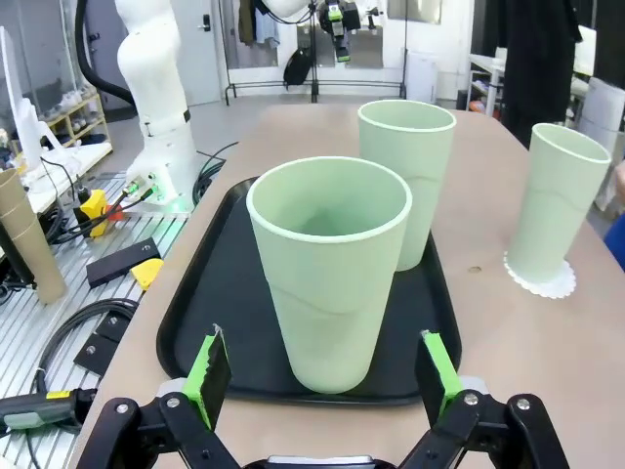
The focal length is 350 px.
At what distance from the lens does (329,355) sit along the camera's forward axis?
220 mm

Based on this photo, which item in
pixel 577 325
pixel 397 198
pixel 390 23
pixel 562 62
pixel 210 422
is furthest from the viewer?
pixel 390 23

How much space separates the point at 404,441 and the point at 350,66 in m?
4.06

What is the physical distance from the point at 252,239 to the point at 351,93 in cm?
386.1

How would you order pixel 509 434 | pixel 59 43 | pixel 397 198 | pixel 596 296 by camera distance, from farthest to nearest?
pixel 59 43 → pixel 596 296 → pixel 397 198 → pixel 509 434

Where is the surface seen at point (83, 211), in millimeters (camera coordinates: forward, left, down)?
(636, 485, -69)

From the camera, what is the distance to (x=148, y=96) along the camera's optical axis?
0.61 metres

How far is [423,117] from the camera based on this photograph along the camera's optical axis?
317 millimetres

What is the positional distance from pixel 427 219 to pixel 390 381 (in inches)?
6.03

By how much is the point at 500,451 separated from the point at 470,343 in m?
0.22

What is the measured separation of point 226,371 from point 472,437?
0.310 feet

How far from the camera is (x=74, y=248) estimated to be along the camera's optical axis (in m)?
0.65

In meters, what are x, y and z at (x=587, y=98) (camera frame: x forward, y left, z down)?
(1.968, -2.098, -1.120)

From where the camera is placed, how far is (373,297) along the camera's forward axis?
189 mm

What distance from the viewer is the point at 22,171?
0.78m

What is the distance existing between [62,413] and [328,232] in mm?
403

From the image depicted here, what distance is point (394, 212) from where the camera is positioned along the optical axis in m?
0.20

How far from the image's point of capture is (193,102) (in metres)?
3.93

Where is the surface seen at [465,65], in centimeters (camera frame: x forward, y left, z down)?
(353.9, -177.9, -209.3)

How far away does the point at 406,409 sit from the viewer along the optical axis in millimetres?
246

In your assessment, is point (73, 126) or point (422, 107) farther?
point (73, 126)

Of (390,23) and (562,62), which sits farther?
(390,23)

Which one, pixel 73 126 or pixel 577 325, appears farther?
pixel 73 126
